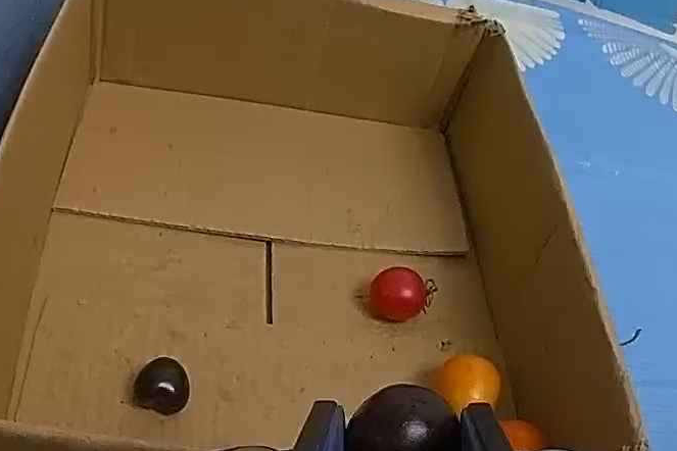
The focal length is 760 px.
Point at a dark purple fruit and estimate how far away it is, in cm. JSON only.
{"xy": [402, 441], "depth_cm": 13.7}
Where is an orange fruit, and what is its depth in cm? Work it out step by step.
Location: (465, 382)
Edges: (446, 360), (490, 403)
Size in the image = sqrt((490 - 446)^2 + (403 - 360)^2) = 62 px
Real size: about 3.1 cm
Distance = focal length * real size / size in the image = 760 * 3.1 / 62 = 38.0 cm
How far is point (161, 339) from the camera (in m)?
0.38
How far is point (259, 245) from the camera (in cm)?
44.5
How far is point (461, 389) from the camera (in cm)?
37.2
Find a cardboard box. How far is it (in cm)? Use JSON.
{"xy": [221, 147], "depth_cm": 48.9}
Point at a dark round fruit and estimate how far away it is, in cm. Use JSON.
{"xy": [158, 386], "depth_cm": 33.7}
